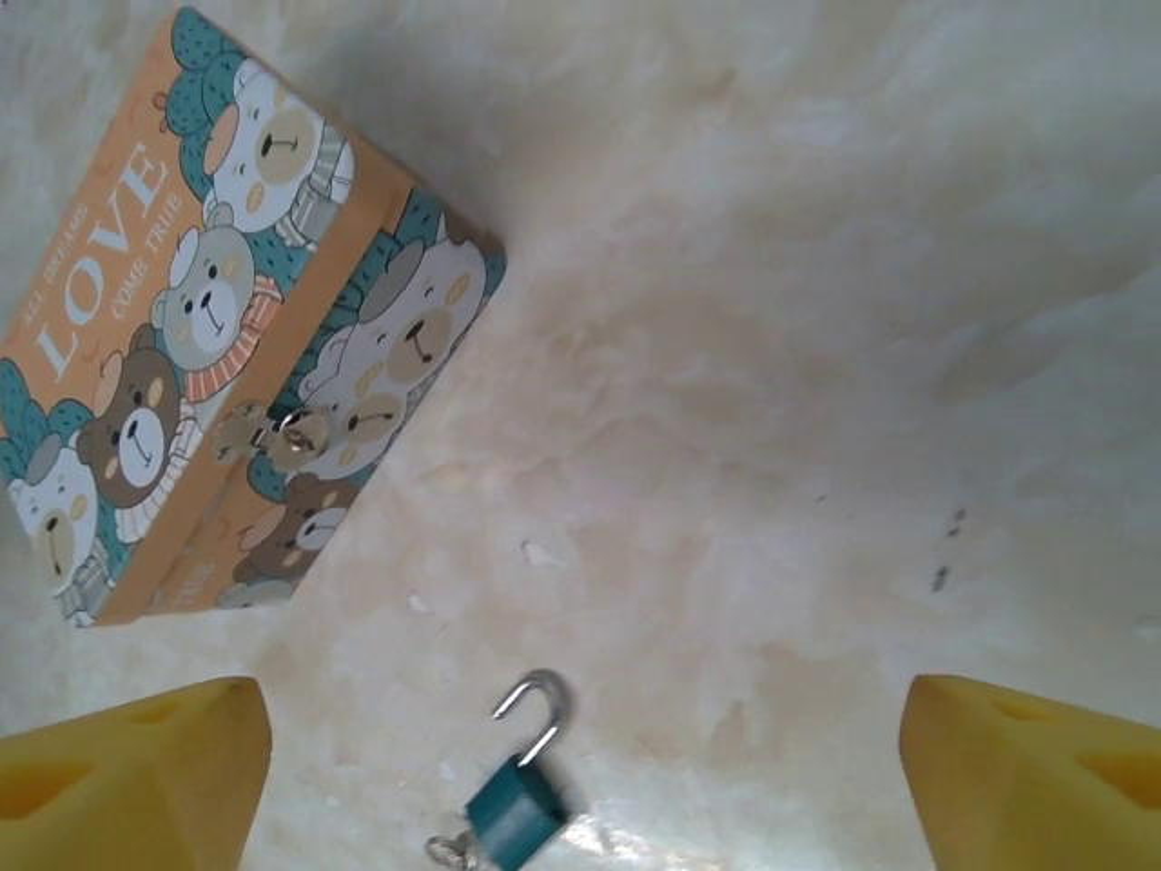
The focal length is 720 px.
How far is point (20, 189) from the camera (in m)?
0.445
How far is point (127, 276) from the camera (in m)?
0.229
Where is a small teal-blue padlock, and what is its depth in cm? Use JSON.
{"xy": [517, 812], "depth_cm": 20.5}
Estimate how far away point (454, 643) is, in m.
0.237
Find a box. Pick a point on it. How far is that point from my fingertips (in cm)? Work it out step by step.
Where the fingertips would meet: pixel (585, 712), depth ≈ 9.3 cm
Box: pixel (251, 298), depth ≈ 19.5 cm
Ahead = object depth - fingertip depth = 19.5 - 9.3 = 10.2 cm
Right of the fingertips ≈ -9.1 cm
Down from the fingertips ≈ -7.5 cm
Straight-line distance = √(ahead² + right² + down²) = √(10.2² + (-9.1)² + (-7.5)²) = 15.6 cm
